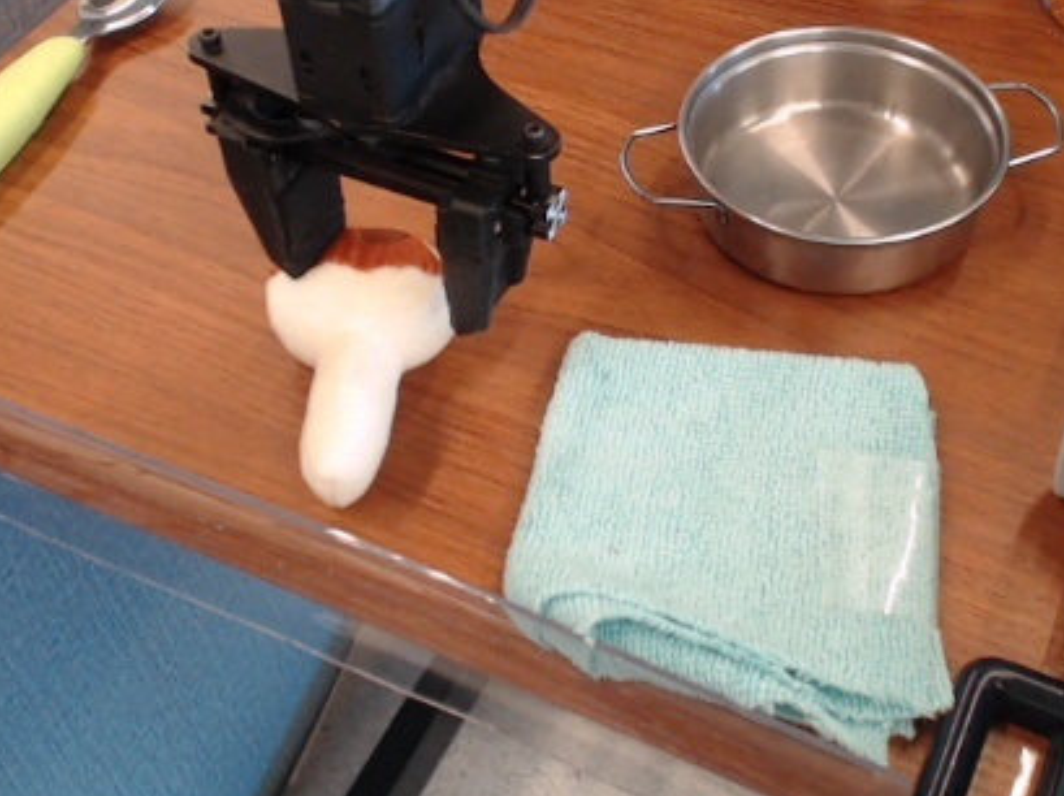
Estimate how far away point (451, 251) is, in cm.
39.0
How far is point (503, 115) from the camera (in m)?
0.376
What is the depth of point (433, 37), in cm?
37.7
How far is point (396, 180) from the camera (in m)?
0.396
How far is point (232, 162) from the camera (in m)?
0.404
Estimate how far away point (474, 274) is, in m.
0.392
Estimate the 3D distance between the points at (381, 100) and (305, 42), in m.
0.022
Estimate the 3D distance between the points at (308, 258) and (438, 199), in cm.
5.9
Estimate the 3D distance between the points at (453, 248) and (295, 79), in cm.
5.5
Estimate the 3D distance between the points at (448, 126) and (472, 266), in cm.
3.7
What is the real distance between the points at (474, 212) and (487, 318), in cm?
4.0
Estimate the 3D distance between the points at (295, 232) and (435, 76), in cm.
6.9
